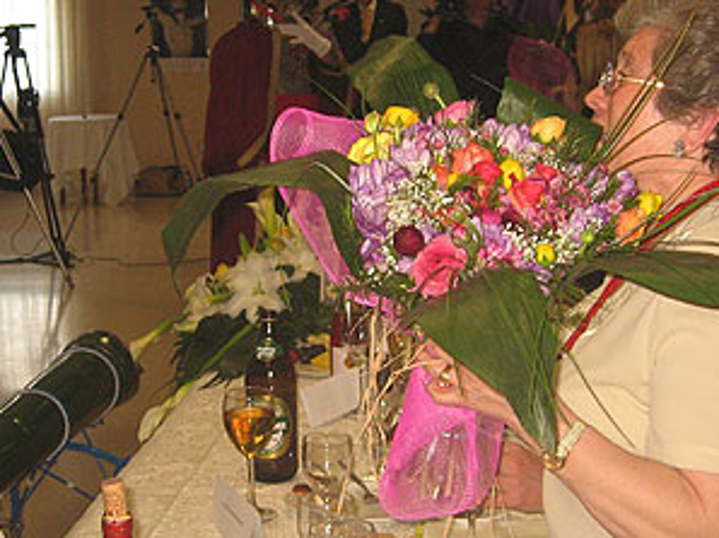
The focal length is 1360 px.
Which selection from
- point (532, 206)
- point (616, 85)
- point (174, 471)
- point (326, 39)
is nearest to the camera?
point (532, 206)

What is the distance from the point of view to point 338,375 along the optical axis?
2.34 meters

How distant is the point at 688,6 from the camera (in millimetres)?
1677

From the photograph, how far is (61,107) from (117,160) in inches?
42.4

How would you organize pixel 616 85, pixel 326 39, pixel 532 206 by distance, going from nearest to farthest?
pixel 532 206
pixel 616 85
pixel 326 39

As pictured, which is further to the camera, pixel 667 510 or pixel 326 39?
pixel 326 39

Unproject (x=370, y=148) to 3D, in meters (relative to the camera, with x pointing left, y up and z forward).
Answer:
(-0.01, 0.13, 1.49)

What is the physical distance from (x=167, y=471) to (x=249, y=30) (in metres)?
4.04

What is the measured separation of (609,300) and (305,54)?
5.04m

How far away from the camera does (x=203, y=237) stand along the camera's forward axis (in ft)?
32.4

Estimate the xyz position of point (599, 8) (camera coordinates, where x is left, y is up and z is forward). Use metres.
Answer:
(-1.36, 1.48, 7.67)

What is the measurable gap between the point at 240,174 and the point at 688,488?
23.2 inches

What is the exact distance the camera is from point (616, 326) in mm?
1655

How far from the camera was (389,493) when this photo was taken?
5.46 ft

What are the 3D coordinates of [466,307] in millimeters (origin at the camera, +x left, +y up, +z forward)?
(-106, -38, 1352)

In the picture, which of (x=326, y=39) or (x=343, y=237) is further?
(x=326, y=39)

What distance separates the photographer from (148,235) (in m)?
10.3

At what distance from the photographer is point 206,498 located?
7.21 feet

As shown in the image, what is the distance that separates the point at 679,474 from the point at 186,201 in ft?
2.01

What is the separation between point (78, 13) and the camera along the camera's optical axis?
41.2 feet

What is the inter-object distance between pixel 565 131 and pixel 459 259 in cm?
26

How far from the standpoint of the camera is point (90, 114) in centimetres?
1257
